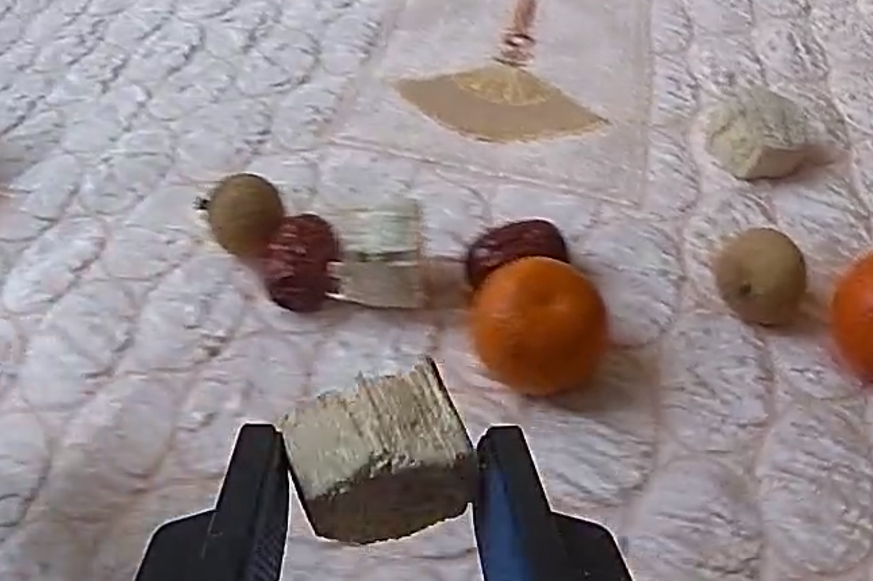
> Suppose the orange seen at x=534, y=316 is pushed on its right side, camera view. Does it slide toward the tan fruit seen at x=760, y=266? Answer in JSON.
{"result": "no"}
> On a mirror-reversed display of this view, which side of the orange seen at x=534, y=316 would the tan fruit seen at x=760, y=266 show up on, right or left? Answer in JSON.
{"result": "left"}
